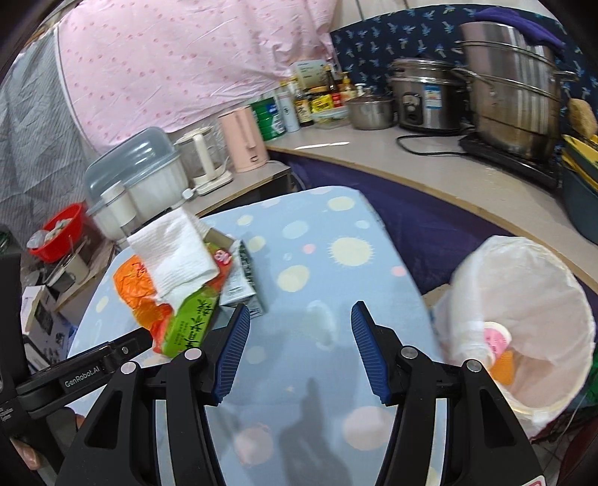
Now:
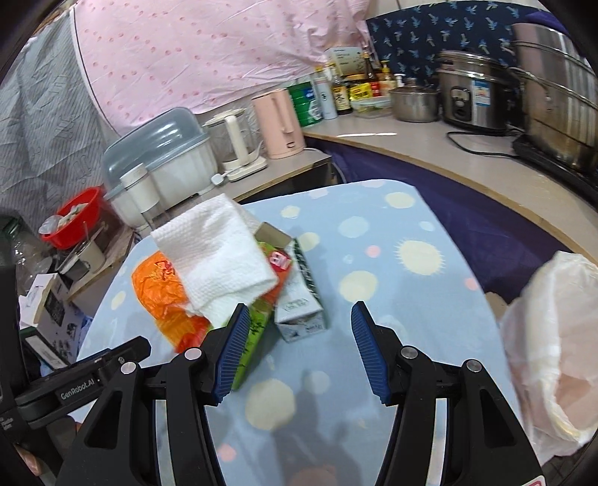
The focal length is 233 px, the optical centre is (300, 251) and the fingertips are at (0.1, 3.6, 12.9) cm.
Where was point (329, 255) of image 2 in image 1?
[272, 254]
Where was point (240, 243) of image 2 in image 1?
[191, 244]
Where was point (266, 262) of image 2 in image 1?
[209, 258]
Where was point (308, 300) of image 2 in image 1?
[245, 287]
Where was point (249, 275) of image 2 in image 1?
[196, 267]
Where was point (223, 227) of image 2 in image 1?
[180, 233]
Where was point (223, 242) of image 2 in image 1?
[180, 244]
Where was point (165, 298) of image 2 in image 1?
[139, 291]
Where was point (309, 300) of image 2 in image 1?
[245, 287]
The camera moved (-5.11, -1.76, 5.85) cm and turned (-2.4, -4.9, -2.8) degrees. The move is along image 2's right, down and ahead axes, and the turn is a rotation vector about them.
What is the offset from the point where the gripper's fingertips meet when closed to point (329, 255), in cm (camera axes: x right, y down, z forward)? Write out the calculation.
In image 1: (272, 254)
Lens distortion: small
Corrected for the turn = (272, 254) rotated by (2.4, 4.9, 2.8) degrees = (292, 243)
Disparity in x = 292 - 329 = -37 px
Pixels from centre = 292 - 300 = -8 px
Depth = (focal length * move right - pixels from centre * move ahead) / disparity = (233 * (-5.11) - (-8) * 5.85) / (-37) = (-1190.63 - (-46.8)) / (-37) = -1143.83 / (-37) = 30.9 cm
Right of the camera = (x - centre x) * depth / focal length = (329 - 300) * 30.9 / 233 = 3.8 cm
Down from the camera = (y - centre y) * depth / focal length = (255 - 251) * 30.9 / 233 = 0.5 cm
From the fingertips = (right, down, depth) - fingertips = (3.8, 0.5, 30.9) - (0.1, 3.6, 12.9) = (3.7, -3.1, 18.0) cm
Between the fingers? no
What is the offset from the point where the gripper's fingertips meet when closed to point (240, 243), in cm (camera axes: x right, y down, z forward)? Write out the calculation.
In image 1: (191, 244)
Lens distortion: too large to triangulate
Depth: about 20.0 cm
Right of the camera: about -5.3 cm
Down from the camera: about -0.7 cm
From the fingertips = (right, down, depth) - fingertips = (-5.3, -0.7, 20.0) - (0.1, 3.6, 12.9) = (-5.4, -4.3, 7.1) cm
Between the fingers? no
